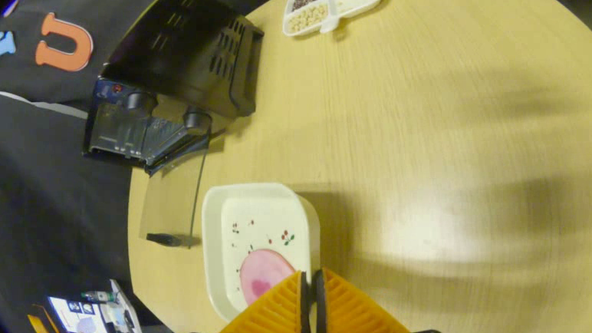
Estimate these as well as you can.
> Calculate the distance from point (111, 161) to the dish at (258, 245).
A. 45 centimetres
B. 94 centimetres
A
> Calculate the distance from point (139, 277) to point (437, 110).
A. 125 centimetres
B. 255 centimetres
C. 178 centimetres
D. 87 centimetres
D
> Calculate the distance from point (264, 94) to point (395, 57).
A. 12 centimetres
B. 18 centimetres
B
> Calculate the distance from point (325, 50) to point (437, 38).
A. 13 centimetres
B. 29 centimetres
A
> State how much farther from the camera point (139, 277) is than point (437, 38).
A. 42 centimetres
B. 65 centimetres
A
